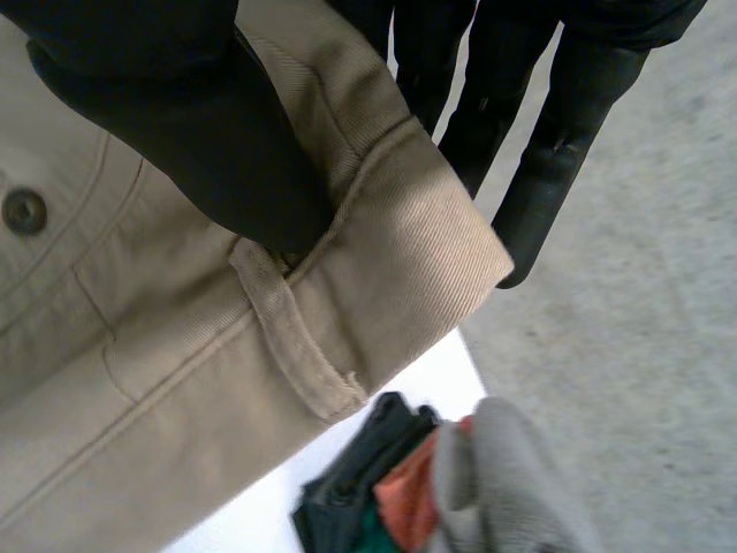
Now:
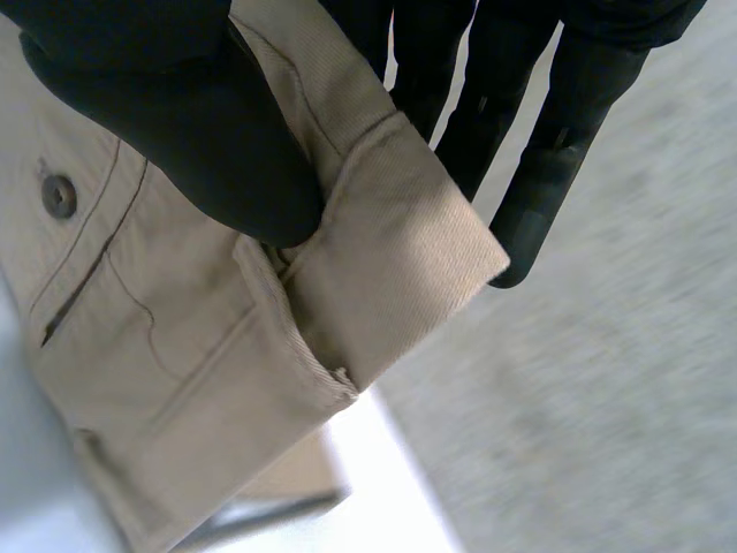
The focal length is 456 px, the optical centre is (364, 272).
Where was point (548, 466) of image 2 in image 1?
[568, 348]
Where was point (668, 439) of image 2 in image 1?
[677, 338]
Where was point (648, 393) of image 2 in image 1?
[666, 298]
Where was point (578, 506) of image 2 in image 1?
[589, 381]
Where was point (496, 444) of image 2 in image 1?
[528, 326]
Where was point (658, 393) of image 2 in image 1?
[675, 299]
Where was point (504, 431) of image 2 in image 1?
[536, 317]
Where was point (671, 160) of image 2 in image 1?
out of view
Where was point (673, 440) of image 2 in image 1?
[681, 339]
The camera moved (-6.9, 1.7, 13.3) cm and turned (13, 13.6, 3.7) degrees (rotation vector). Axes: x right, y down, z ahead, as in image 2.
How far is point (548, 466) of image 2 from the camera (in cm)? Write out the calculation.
Same point in image 1: (568, 348)
Lens distortion: small
With the camera's turn undone = (568, 348) rotated by (-13, -13.6, -3.7) degrees = (464, 440)
Shift in x = 464 − 548 = -84 px
Pixels from centre = 464 − 364 = 100 px
Depth = (focal length × move right − pixels from centre × move ahead) / shift = (456 × (-6.9) − 100 × 13.3) / (-84) = (-3146.4 − 1330) / (-84) = -4476.4 / (-84) = 53.3 cm
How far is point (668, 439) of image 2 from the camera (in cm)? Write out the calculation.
Same point in image 1: (677, 338)
Lens distortion: small
With the camera's turn undone = (677, 338) rotated by (-13, -13.6, -3.7) degrees = (555, 418)
Shift in x = 555 − 668 = -113 px
Pixels from centre = 555 − 364 = 191 px
Depth = (focal length × move right − pixels from centre × move ahead) / shift = (456 × (-6.9) − 191 × 13.3) / (-113) = (-3146.4 − 2540.3) / (-113) = -5686.7 / (-113) = 50.3 cm
